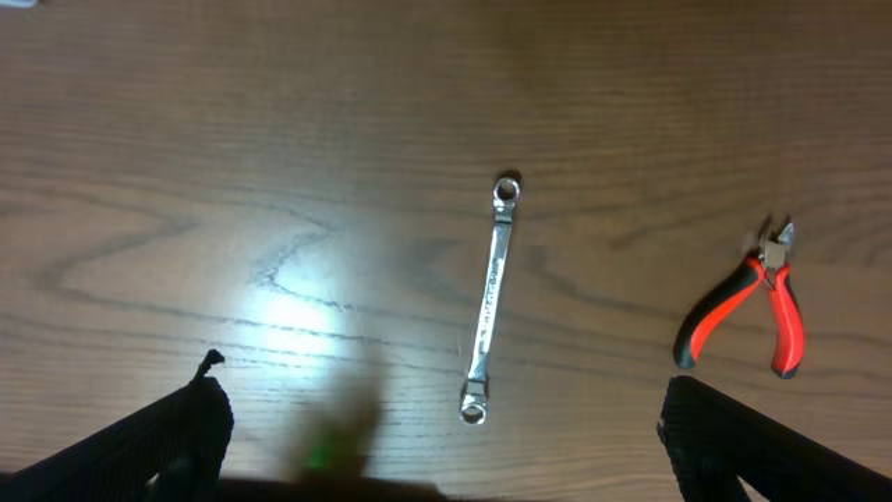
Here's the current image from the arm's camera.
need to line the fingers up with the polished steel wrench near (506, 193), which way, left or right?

right

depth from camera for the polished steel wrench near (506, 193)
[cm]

27 centimeters

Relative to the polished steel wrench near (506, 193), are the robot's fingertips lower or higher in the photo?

lower

